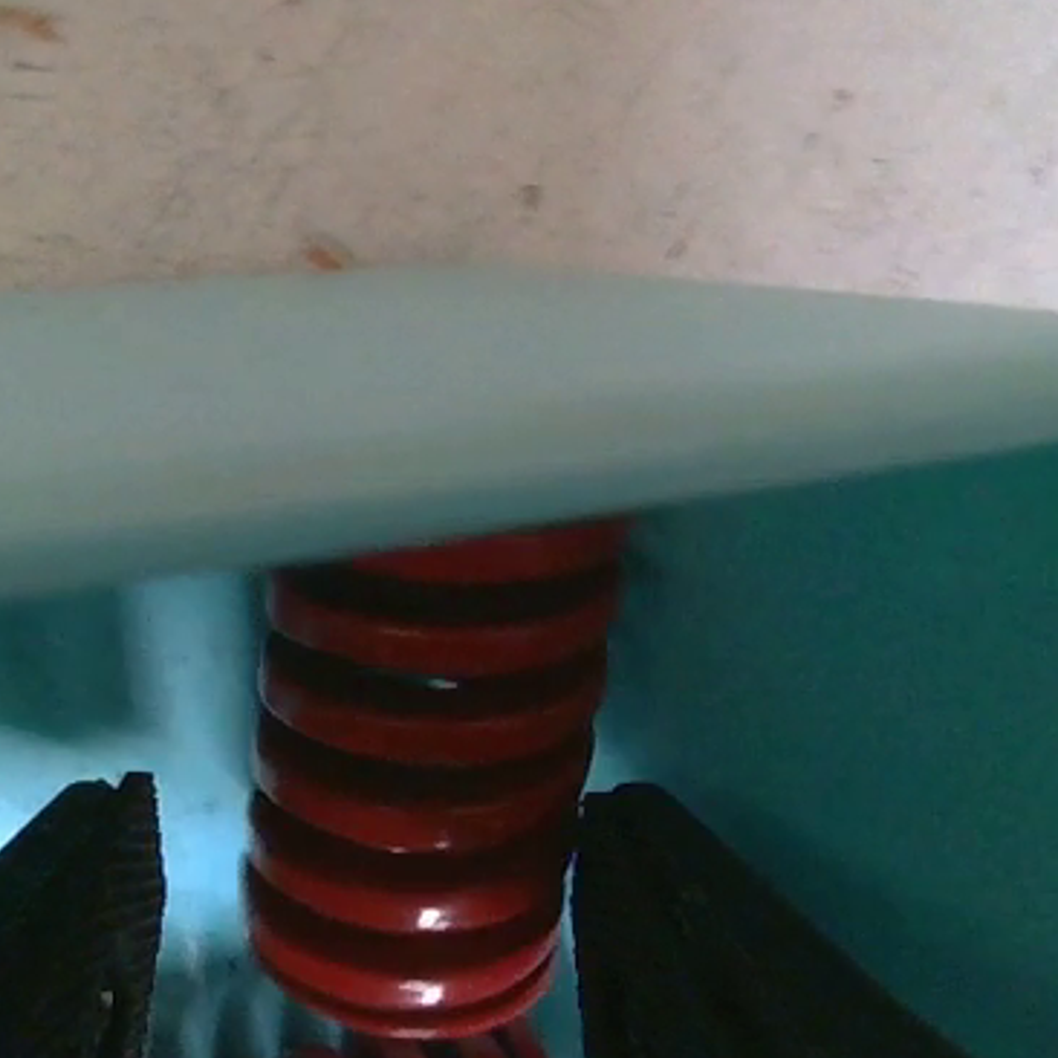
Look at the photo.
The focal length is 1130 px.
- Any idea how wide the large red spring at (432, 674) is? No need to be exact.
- Around 26 millimetres, I'd say.
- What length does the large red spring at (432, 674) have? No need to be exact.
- 39 millimetres, roughly.
